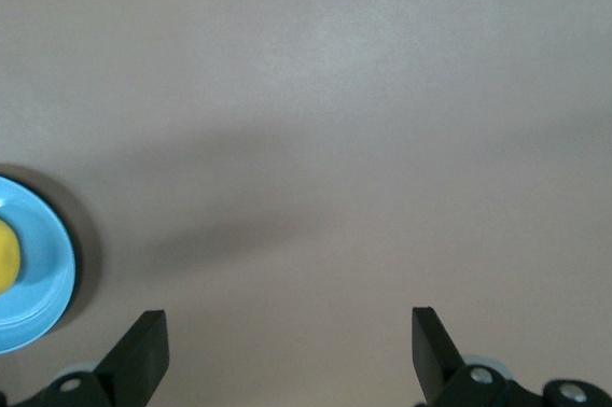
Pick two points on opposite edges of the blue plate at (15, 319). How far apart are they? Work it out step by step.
Physical size ~ 17.1 cm
Edge pixels: (23, 186), (23, 346)
Size in pixels = 346 - 186 = 160 px
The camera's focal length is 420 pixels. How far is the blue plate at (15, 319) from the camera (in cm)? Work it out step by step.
Distance = focal length * physical size / size in pixels = 420 * 17.1 / 160 = 44.9 cm
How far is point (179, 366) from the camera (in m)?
0.48
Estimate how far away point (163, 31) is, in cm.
42.1
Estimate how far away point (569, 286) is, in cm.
50.3
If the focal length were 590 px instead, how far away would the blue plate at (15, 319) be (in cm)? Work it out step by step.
Distance = focal length * physical size / size in pixels = 590 * 17.1 / 160 = 63.1 cm
